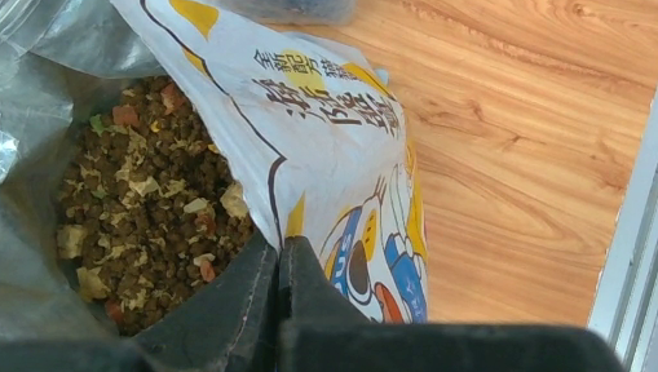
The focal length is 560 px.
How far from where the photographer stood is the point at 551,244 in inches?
18.08

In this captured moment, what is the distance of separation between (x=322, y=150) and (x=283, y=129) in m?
0.016

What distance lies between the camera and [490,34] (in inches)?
18.21

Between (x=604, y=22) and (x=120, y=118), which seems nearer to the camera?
(x=120, y=118)

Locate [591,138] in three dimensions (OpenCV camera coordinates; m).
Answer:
(0.217, -0.039, 0.467)

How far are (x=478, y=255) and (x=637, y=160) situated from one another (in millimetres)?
160

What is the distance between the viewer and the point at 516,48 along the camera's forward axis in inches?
18.28

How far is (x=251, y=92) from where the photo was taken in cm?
17.1

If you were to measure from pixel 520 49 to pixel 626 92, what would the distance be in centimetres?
9.7

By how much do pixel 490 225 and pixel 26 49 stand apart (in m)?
0.364

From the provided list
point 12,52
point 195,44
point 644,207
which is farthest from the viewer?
point 644,207

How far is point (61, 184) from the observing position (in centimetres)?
24.8

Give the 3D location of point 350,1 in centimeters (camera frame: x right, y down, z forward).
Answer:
(1.6, -13.9, 41.5)

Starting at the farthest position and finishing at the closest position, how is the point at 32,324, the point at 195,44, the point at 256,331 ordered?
the point at 32,324
the point at 195,44
the point at 256,331

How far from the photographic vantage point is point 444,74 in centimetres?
45.7

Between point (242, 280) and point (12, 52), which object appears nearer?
point (242, 280)

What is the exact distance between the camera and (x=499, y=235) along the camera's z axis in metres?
0.455

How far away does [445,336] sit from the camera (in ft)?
0.112

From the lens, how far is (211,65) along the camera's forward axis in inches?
6.43

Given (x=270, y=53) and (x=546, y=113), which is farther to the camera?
(x=546, y=113)

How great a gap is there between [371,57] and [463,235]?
0.162m

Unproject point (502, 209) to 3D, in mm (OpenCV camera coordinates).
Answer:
(140, 19, 456)
